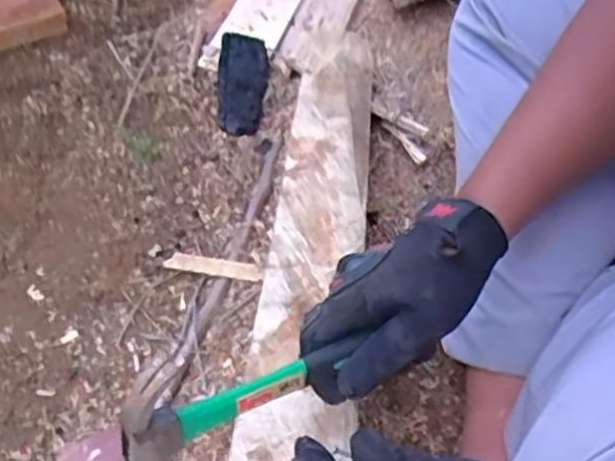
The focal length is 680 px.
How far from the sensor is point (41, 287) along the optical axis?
2.381ft

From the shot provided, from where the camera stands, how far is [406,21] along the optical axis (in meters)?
1.01

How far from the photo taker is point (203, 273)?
2.481 ft

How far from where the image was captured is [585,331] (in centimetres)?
49.5

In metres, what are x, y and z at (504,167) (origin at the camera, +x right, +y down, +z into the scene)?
(0.139, -0.044, 0.483)

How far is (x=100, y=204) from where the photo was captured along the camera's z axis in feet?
2.64

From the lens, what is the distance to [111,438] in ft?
2.06

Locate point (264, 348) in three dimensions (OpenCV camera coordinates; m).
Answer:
(-0.035, 0.095, 0.543)

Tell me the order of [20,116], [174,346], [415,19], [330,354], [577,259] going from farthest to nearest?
[415,19], [20,116], [174,346], [577,259], [330,354]

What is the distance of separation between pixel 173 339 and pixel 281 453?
267 mm

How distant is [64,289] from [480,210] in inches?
18.56

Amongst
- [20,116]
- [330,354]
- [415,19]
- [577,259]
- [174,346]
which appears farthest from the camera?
[415,19]

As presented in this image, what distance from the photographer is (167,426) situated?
1.274 feet

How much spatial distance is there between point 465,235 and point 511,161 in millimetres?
67

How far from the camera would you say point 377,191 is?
81.9cm

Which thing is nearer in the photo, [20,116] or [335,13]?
[20,116]

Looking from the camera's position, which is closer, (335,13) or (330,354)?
(330,354)

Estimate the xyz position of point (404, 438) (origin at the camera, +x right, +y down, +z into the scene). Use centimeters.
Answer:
(9.0, 19.3, 61.8)

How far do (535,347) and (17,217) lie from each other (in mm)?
577

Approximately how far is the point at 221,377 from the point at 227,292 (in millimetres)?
99

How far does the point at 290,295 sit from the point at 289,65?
1.570ft

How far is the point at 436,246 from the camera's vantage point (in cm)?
46.0

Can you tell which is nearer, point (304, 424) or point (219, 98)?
point (304, 424)
